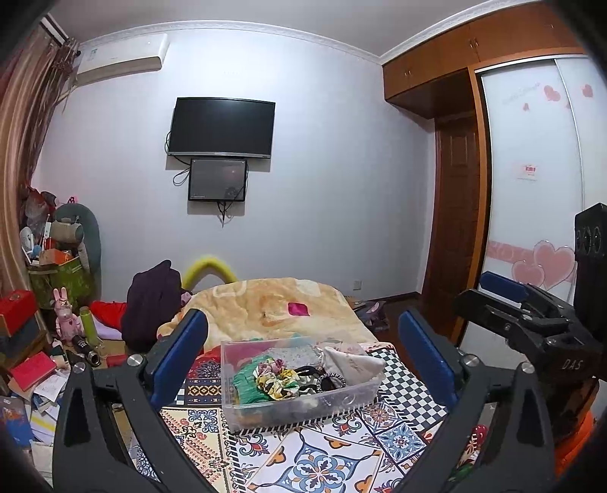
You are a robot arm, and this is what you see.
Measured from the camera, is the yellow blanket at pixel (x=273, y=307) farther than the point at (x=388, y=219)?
no
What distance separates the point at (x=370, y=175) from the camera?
195 centimeters
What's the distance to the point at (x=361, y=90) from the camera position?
177 centimeters
